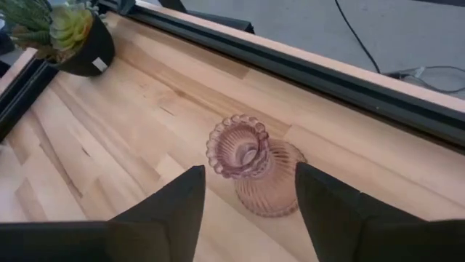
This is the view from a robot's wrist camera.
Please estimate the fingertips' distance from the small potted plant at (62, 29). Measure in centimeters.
36.1
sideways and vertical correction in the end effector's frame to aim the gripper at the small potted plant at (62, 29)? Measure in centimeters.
left: 24.4; up: 7.6
